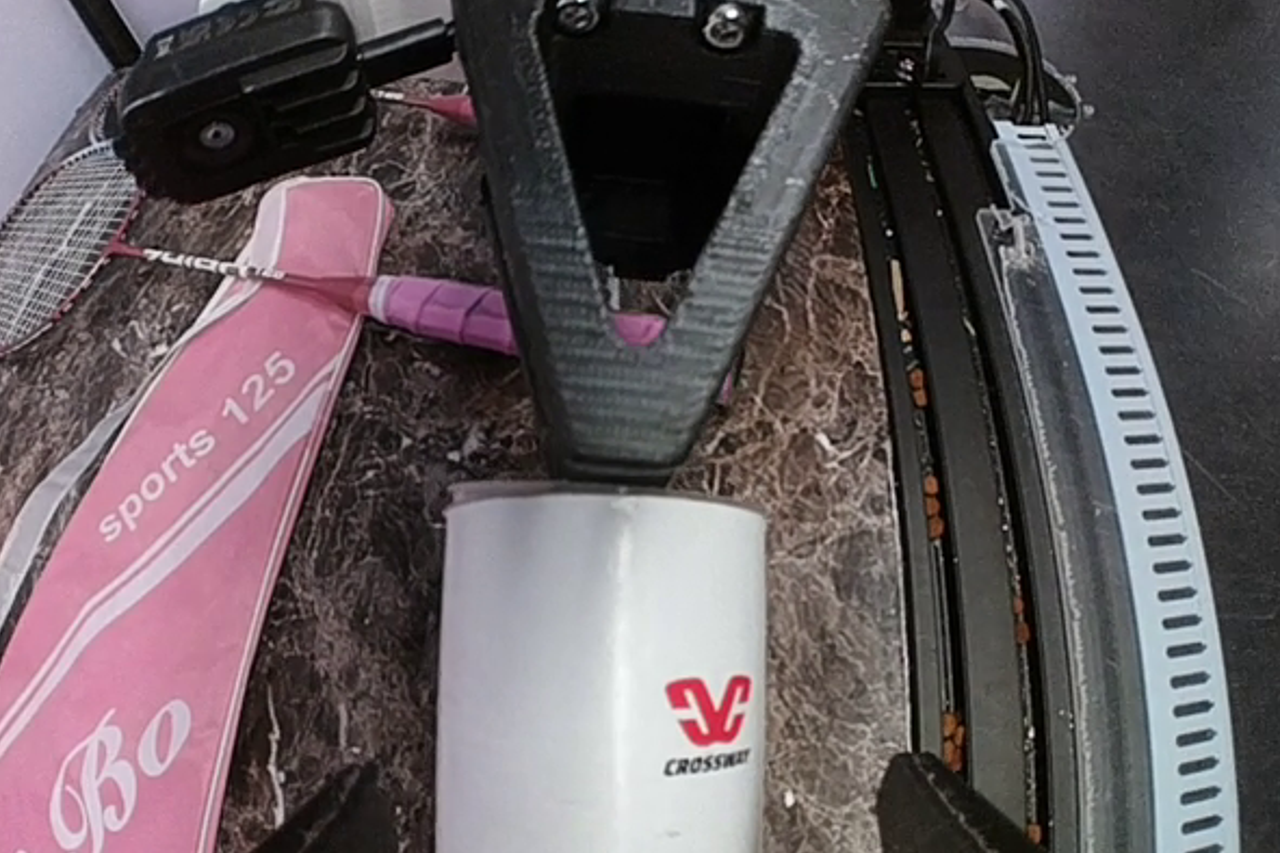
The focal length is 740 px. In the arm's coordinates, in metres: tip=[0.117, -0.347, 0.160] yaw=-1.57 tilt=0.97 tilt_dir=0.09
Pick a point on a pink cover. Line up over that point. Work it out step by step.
Pink cover: at (89, 773)
Spot straight below the gripper: (651, 805)
Gap right in the picture ~ -0.256 m
Gap up in the picture ~ -0.011 m, ignoring height (the point only appears above the landing spot because of the viewpoint)
Picture right, in the arm's axes = (cos(yaw), sin(yaw)) = (cos(-1.57), sin(-1.57)) = (0.001, -1.000)
Picture up, in the arm's axes = (-sin(yaw), cos(yaw)) = (1.000, 0.001)
Move = gap right * picture right + gap up * picture up = -0.256 * (0.001, -1.000) + (-0.011) * (1.000, 0.001) = (-0.011, 0.256) m
Target = tip + move = (0.117, -0.347) + (-0.011, 0.256) = (0.106, -0.091) m
Length of the move = sqrt((-0.011)**2 + 0.256**2) = 0.256 m
Lined up before the move (within 0.02 m)? 0.256 >= 0.02, so no
